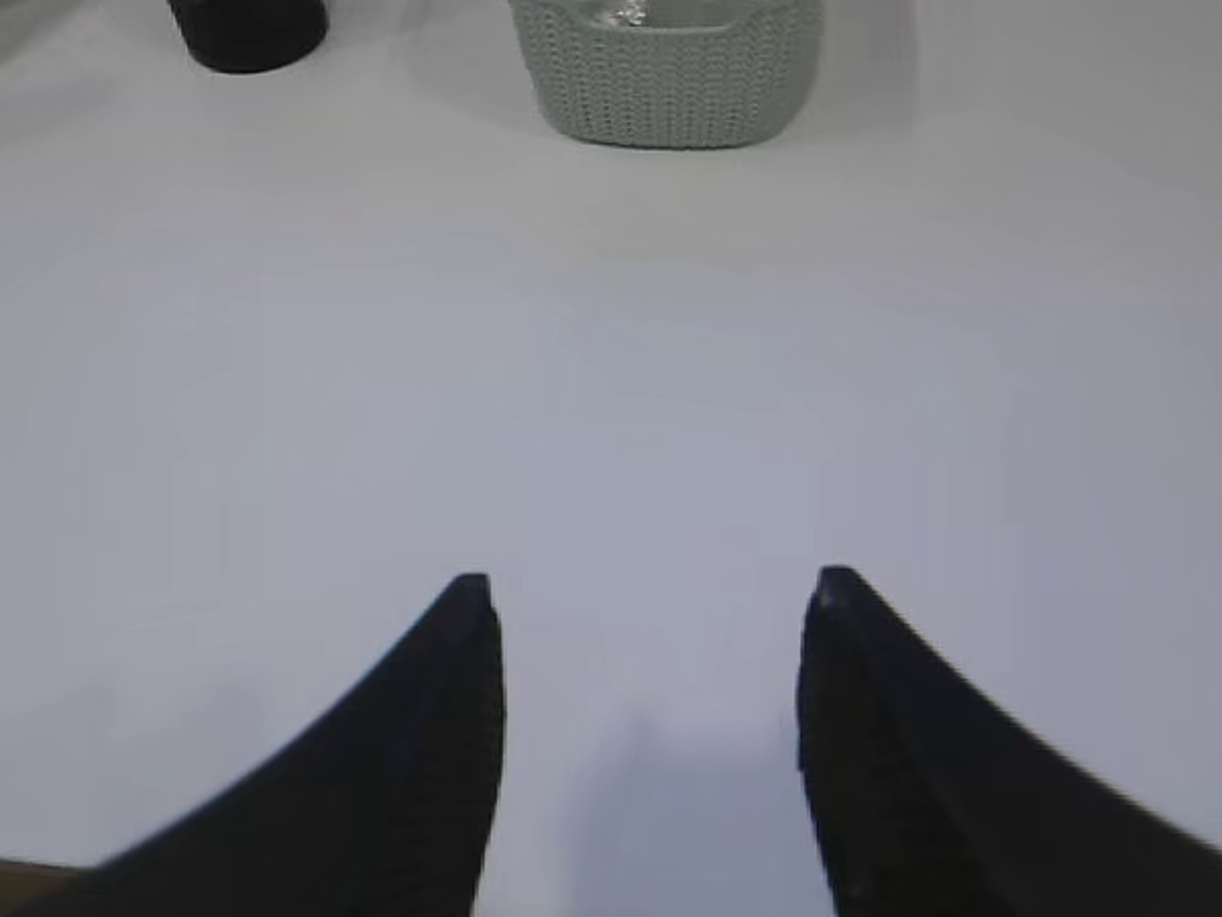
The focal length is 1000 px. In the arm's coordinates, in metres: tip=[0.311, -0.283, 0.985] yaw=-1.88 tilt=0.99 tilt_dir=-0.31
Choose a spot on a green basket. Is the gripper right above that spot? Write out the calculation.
Green basket: pixel (662, 72)
Going straight down, the gripper lands at: (635, 859)
Error right in the image ≈ 0.015 m
Error up in the image ≈ 0.328 m
Image right, in the arm's axes = (cos(yaw), sin(yaw)) = (cos(-1.88), sin(-1.88)) = (-0.304, -0.953)
Image up, in the arm's axes = (-sin(yaw), cos(yaw)) = (0.953, -0.304)
Move = error right * image right + error up * image up = 0.015 * (-0.304, -0.953) + 0.328 * (0.953, -0.304) = (0.308, -0.114) m
Target = tip + move = (0.311, -0.283) + (0.308, -0.114) = (0.619, -0.397) m
Distance to move = sqrt(0.308^2 + (-0.114)^2) = 0.328 m
Lined up (within 0.02 m)? 0.328 >= 0.02, so no
